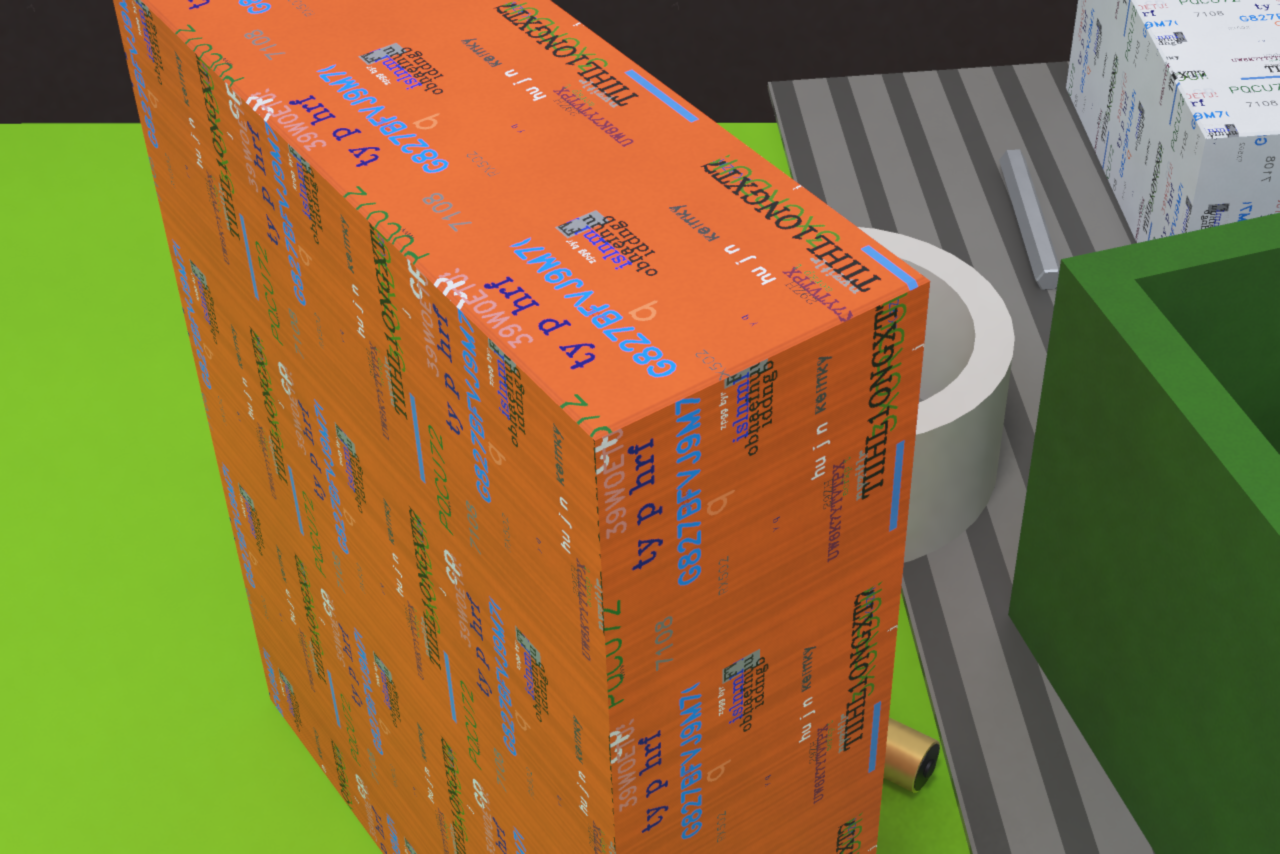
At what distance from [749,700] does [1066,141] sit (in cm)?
42.2

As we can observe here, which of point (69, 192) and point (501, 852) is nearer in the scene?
point (501, 852)

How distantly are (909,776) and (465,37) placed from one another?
22.7 cm

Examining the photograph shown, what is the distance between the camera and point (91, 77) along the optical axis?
3.494 feet

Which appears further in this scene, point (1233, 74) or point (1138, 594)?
point (1233, 74)

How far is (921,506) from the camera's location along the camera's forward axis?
1.761 ft

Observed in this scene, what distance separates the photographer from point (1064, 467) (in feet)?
1.56

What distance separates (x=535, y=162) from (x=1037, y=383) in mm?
317

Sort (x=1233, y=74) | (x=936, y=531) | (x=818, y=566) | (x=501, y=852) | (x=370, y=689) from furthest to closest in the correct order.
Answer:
1. (x=1233, y=74)
2. (x=936, y=531)
3. (x=370, y=689)
4. (x=501, y=852)
5. (x=818, y=566)

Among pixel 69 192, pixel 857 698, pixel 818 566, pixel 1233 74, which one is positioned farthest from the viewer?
pixel 69 192

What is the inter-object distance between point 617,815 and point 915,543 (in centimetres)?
23.4

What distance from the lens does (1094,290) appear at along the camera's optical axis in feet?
1.46

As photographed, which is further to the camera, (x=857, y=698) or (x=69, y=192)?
(x=69, y=192)

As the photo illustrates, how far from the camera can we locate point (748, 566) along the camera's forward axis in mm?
311

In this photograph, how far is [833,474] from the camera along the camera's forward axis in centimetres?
31.1

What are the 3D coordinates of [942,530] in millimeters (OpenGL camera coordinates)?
(84, -29, -549)

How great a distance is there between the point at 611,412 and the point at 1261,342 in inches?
9.95

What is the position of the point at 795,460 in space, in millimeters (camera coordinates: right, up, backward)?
(24, -5, -302)

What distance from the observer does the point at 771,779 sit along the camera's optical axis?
1.155 ft

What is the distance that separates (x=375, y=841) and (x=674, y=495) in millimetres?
226

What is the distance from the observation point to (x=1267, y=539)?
0.39 metres

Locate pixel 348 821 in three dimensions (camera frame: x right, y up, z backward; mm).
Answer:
(-73, -98, -490)

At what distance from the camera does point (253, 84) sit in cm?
34.2
